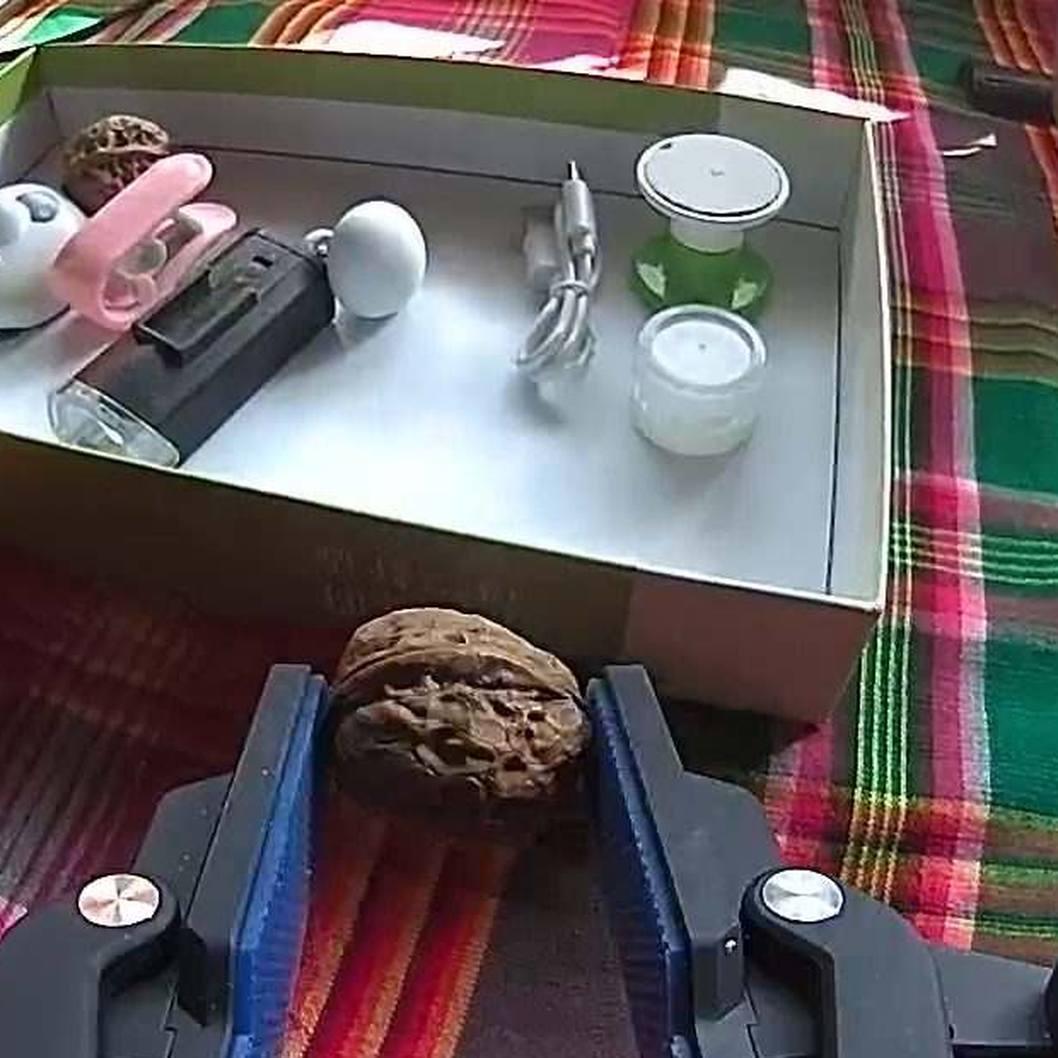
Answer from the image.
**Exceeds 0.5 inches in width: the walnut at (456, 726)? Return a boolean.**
True

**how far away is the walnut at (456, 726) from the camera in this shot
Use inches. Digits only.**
4.1

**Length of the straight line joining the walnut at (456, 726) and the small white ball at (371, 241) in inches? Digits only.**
5.7

